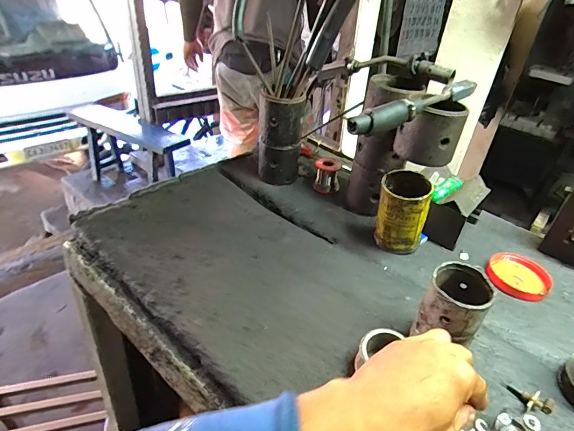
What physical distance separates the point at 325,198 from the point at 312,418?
0.478m

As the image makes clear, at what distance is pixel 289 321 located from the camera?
0.477 meters

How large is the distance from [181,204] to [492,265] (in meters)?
0.533

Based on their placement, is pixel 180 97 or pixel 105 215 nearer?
pixel 105 215

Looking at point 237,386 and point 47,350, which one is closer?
point 237,386

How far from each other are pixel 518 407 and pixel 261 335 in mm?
302

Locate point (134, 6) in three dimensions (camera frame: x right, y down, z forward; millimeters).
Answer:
(-922, -1278, 2348)

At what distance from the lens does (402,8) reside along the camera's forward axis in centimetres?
215.5

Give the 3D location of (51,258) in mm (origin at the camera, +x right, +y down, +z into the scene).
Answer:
(-1280, 237, 2147)

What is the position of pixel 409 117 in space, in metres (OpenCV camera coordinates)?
(0.152, -0.121, 0.440)

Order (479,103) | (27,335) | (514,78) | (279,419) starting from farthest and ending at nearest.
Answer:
(27,335), (514,78), (479,103), (279,419)

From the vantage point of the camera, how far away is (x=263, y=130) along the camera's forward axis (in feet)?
2.259

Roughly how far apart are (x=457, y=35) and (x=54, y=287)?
172.3cm

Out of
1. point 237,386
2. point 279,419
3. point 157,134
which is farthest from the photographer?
point 157,134

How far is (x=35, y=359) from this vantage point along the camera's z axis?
132.7 centimetres

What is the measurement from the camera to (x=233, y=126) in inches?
70.96

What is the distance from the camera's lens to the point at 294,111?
2.130 ft

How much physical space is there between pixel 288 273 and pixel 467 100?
0.556 meters

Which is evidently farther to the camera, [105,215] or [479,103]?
[479,103]

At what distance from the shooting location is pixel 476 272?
402 millimetres

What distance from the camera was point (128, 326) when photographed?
1.687 feet

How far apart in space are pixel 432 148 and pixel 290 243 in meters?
0.267

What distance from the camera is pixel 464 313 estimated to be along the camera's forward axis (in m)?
0.364
